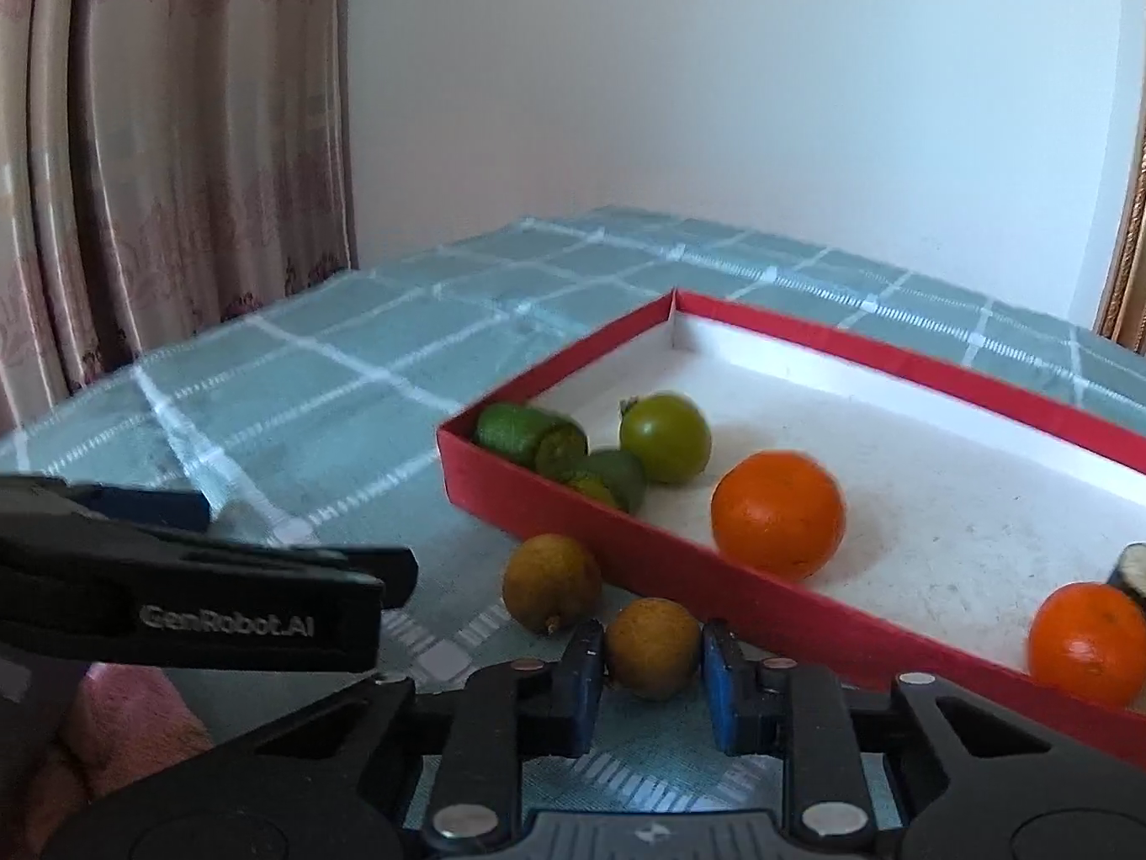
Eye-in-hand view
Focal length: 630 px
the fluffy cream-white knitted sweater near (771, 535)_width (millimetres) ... Can't see any fluffy cream-white knitted sweater.
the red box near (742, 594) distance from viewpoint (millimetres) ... 175
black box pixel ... No black box in view.
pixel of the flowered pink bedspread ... Not found.
